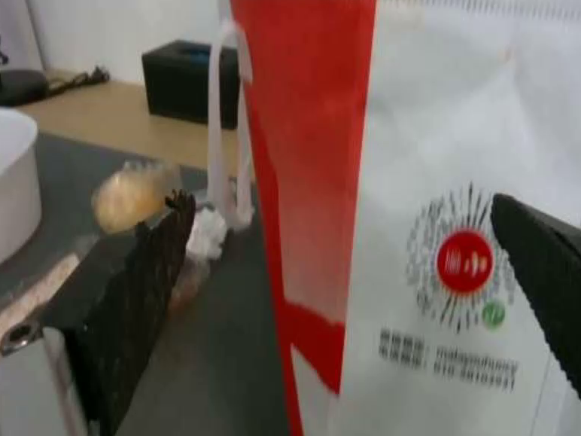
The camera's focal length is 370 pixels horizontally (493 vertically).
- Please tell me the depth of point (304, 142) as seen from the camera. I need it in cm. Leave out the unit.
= 16
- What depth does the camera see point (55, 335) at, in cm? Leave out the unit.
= 8
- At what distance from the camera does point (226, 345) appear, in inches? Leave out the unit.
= 15
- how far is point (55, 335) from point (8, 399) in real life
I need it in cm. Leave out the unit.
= 1
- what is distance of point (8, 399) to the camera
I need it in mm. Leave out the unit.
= 67
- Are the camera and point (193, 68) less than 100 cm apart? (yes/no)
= Yes.
